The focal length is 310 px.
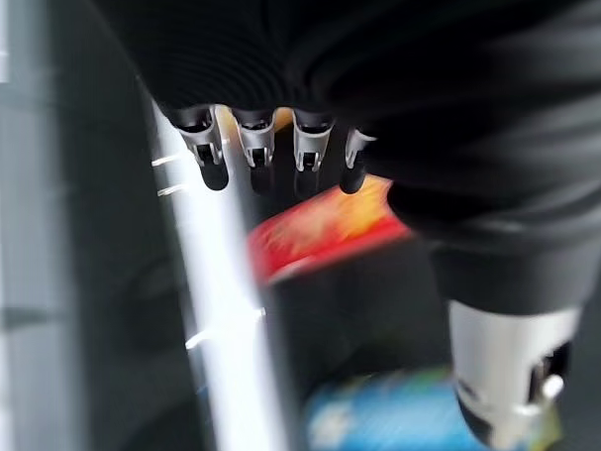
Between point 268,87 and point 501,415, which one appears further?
point 501,415

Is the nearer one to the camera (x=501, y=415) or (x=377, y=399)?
(x=501, y=415)

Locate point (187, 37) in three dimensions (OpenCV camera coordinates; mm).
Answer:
(-24, -40, 70)

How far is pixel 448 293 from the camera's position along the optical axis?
79 mm

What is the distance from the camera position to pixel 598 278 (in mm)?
327

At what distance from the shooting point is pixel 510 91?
0.047 meters

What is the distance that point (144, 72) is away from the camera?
0.084m

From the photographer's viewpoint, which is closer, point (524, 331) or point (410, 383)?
point (524, 331)

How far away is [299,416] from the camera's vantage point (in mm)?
310

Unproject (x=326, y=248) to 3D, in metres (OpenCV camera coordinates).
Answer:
(0.022, 0.020, 0.266)

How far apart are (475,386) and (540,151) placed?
8.4 centimetres

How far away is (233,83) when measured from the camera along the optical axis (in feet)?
0.265

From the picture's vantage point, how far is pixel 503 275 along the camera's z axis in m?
0.064

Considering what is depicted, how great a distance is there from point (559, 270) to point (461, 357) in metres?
0.048

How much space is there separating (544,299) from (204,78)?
0.096 meters

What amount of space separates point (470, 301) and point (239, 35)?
80mm

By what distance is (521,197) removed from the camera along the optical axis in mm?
55

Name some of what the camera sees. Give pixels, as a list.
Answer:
- red tube [326, 228]
